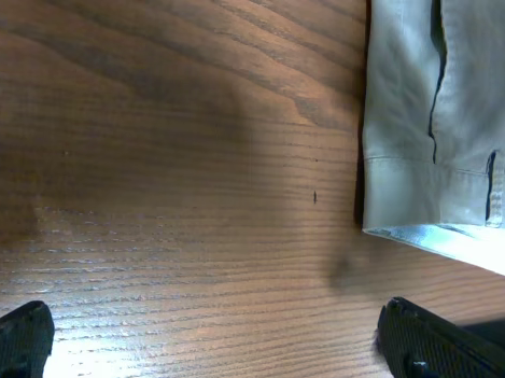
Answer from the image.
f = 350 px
(1) Under 500 mm from my fingertips to the khaki shorts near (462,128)?
Solution: Yes
